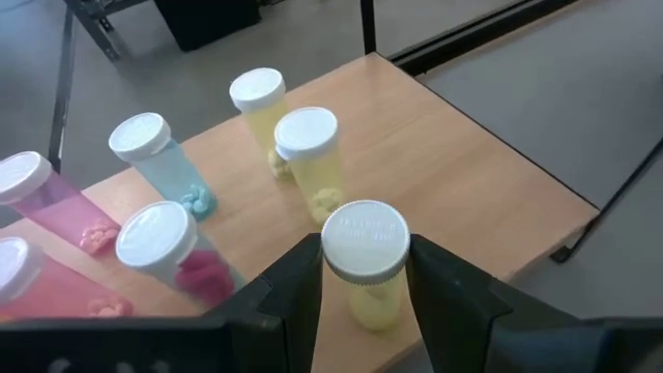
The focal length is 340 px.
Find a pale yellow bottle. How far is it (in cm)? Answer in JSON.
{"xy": [259, 86], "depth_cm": 16.4}
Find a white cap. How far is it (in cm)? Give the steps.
Location: (365, 229)
Edges: (322, 242), (409, 242)
Size in pixels = 409 - 322 = 87 px
Physical size ~ 2.5 cm
Distance = focal length * physical size / size in pixels = 340 * 2.5 / 87 = 9.8 cm
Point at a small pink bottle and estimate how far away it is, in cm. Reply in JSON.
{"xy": [37, 193], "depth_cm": 15.4}
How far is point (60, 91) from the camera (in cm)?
224.3
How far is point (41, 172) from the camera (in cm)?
15.4
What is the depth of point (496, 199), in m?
0.176
